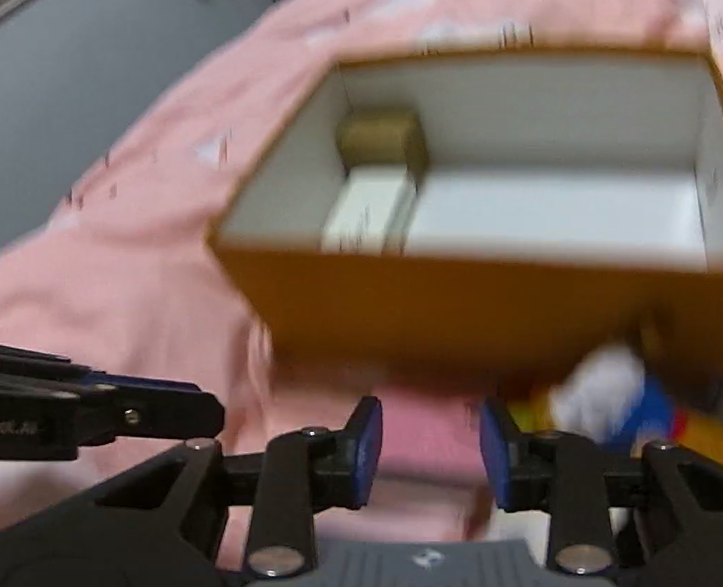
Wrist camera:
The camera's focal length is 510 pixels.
Point to a brown box, then give the depth in m. -> (380, 140), 0.405 metres
How far is the spot at (391, 390) from where the picture was taken? Tell me briefly. -> The camera is 0.318 metres from the spot at (391, 390).
